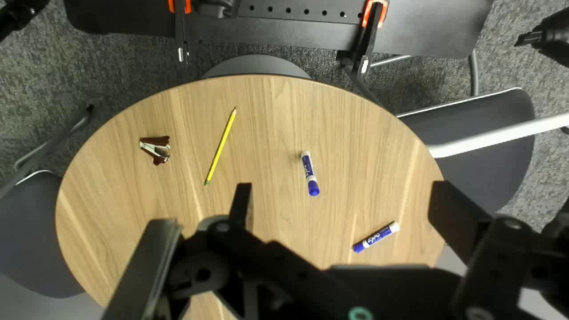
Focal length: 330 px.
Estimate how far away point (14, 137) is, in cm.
132.1
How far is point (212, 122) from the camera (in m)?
0.59
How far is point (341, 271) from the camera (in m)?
0.10
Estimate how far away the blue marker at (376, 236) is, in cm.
78.7
